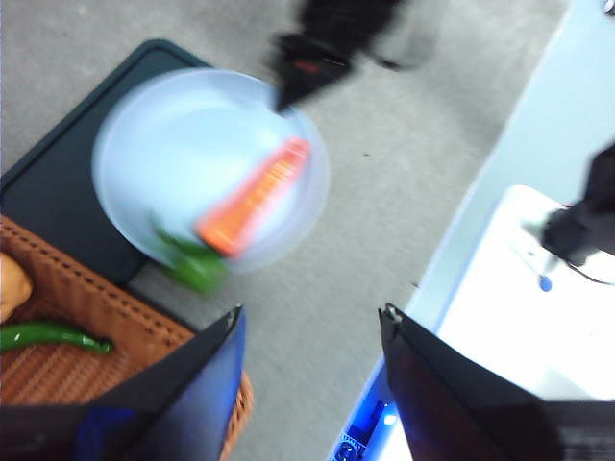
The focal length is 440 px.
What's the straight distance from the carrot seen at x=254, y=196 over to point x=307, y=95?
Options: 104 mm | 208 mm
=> 104 mm
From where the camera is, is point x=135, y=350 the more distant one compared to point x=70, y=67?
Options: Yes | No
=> No
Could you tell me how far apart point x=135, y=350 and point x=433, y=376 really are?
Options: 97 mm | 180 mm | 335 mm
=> 335 mm
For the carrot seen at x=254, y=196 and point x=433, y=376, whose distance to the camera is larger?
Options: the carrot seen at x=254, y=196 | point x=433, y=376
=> the carrot seen at x=254, y=196
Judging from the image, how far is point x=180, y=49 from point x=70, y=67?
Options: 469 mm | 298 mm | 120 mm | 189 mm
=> 120 mm
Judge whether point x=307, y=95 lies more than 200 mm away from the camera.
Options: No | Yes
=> Yes
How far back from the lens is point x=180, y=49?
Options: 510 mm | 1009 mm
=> 510 mm
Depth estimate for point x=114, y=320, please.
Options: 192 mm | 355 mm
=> 355 mm
